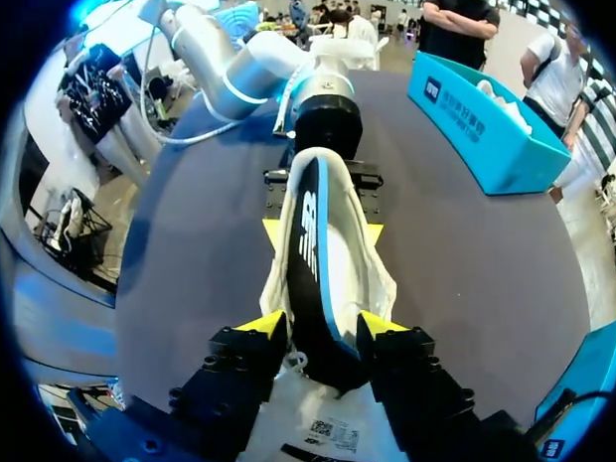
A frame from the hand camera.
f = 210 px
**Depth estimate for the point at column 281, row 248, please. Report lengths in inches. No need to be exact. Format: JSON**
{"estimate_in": 6}

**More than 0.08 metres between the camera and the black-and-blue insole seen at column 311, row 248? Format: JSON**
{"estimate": true}

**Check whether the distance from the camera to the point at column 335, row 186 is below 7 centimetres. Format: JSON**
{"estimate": false}

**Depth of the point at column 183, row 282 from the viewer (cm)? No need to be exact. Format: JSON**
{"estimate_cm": 23}

